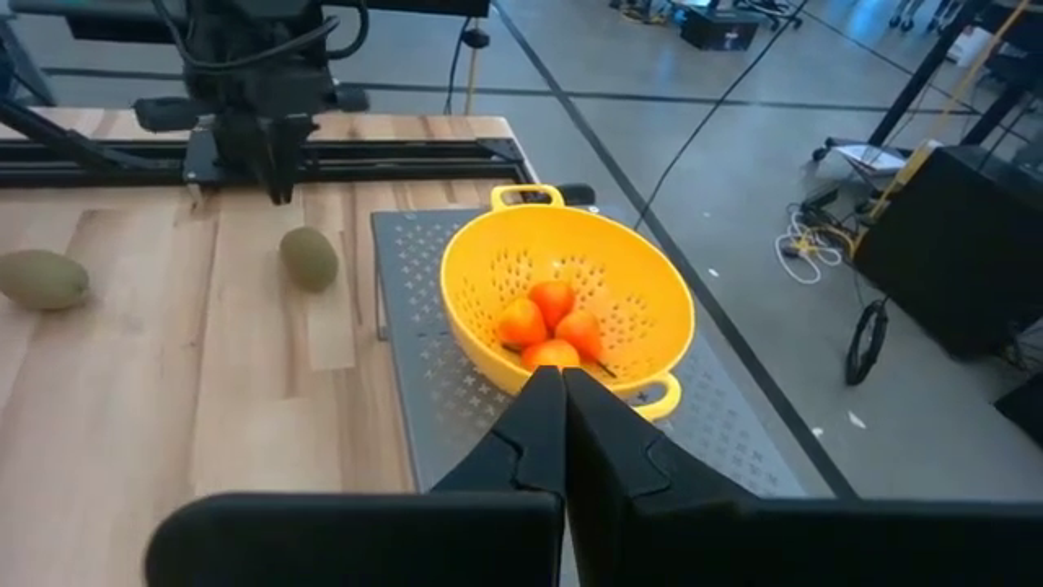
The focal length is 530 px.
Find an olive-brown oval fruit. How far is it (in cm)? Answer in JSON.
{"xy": [44, 282], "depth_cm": 47.2}
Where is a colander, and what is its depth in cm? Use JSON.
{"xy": [530, 243], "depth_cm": 37.5}
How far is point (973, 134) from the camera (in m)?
2.433
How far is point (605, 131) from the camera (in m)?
2.865
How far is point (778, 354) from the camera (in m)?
1.861
